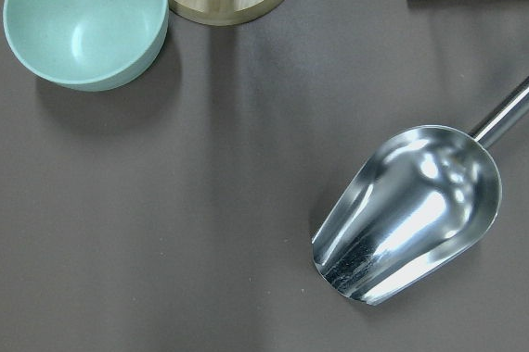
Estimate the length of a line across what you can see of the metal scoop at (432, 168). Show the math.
Real size ~ 9.6 cm
Endpoints: (407, 129), (479, 240)
Size in pixels = sqrt((479 - 407)**2 + (240 - 129)**2) = 132 px
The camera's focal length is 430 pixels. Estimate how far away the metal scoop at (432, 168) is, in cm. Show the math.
Distance from the camera = focal length * real size / size in pixels = 430 * 9.6 / 132 = 31.3 cm
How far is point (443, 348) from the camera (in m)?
0.34
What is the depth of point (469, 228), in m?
0.32
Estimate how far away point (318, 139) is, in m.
0.37
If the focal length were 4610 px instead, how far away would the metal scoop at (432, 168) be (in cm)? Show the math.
Distance from the camera = focal length * real size / size in pixels = 4610 * 9.6 / 132 = 335.3 cm
